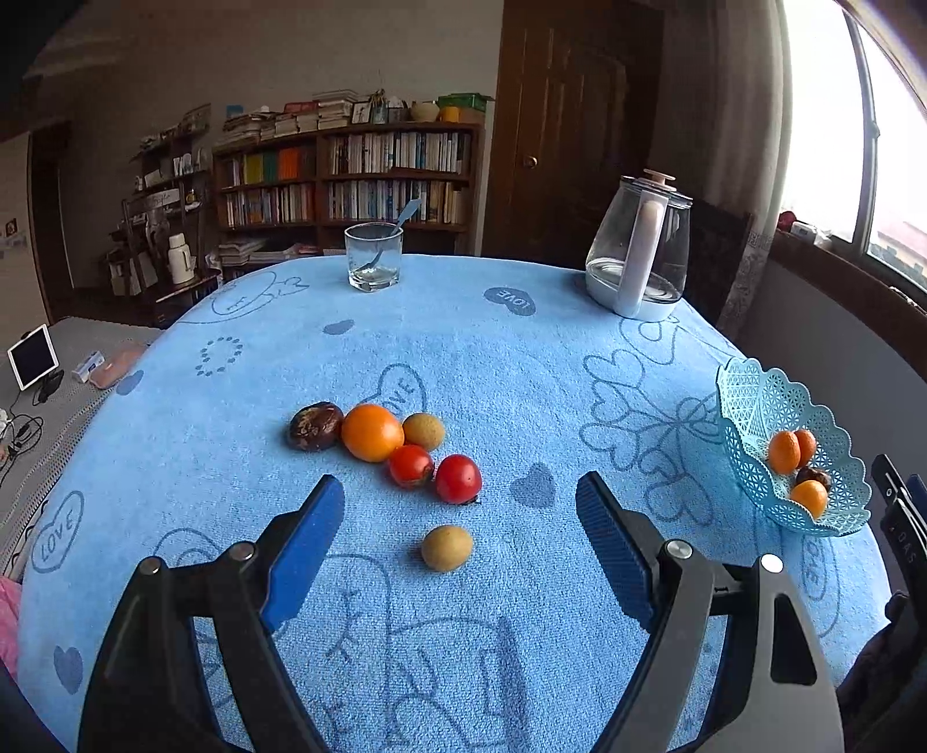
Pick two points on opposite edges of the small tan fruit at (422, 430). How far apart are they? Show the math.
Physical span ≈ 2.9 cm
Opposite edges: (402, 422), (443, 438)
Span in the image = √((443 − 402)² + (438 − 422)²) = 44 px
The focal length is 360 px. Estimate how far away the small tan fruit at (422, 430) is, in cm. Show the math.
Depth = focal length × physical span / span in the image = 360 × 2.9 / 44 = 23.7 cm
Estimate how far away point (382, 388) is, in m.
0.284
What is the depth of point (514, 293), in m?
0.460
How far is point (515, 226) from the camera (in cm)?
176.6
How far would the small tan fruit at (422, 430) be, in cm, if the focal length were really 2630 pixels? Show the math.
Depth = focal length × physical span / span in the image = 2630 × 2.9 / 44 = 173.3 cm
